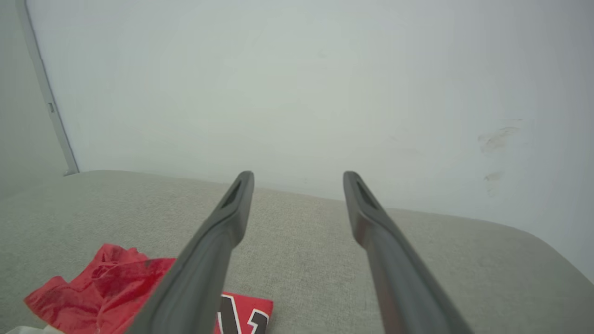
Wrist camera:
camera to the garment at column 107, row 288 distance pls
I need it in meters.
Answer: 0.213 m
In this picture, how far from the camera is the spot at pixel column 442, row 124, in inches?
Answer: 21.0 in
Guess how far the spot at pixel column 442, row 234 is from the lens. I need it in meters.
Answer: 0.365 m
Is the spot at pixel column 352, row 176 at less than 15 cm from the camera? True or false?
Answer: true
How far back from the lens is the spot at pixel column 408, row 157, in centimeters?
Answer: 57.6 cm
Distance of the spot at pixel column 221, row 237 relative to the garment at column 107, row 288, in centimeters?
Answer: 23.5 cm
